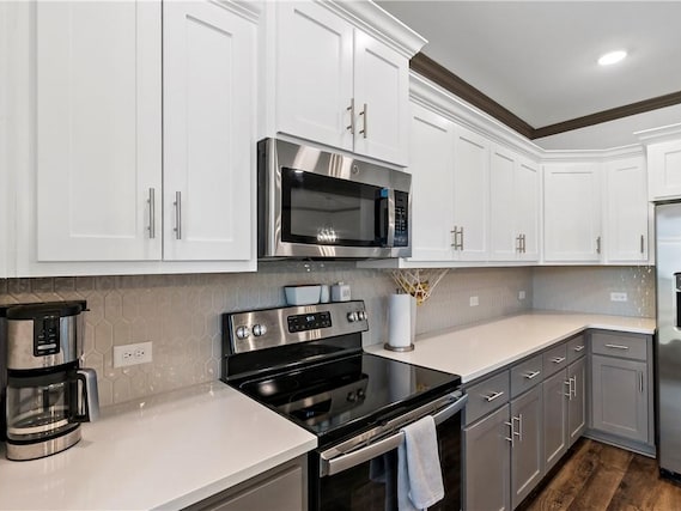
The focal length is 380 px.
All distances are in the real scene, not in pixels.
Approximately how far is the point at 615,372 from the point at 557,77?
7.33 feet

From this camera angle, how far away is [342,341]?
196 centimetres

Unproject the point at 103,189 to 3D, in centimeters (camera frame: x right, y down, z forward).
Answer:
(-64, -18, 105)

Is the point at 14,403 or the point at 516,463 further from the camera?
the point at 516,463

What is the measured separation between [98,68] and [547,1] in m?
2.09

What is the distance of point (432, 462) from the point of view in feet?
4.57

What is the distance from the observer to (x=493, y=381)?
5.97 feet

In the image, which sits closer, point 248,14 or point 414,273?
point 248,14

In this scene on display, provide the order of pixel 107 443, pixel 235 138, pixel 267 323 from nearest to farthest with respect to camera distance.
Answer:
pixel 107 443 → pixel 235 138 → pixel 267 323

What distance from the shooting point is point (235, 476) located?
0.91 meters

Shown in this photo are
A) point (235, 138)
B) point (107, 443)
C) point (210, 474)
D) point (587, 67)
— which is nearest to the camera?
point (210, 474)

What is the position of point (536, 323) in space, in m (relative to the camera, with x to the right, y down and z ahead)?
(1.57, 0.54, 2.94)

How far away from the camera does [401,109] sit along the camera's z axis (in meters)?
1.82

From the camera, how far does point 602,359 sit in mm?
2816

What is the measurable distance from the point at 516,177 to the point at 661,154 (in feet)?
3.05

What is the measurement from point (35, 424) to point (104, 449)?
0.18 meters

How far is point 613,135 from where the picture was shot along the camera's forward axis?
3.21 m

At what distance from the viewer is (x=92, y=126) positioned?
1.03 m

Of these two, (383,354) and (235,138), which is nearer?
(235,138)

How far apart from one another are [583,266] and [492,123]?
75.9 inches

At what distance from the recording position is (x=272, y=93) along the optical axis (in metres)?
1.37

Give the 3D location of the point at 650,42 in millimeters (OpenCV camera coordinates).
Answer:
(1887, -1296, 2214)

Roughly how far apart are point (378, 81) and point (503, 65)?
1.32 metres
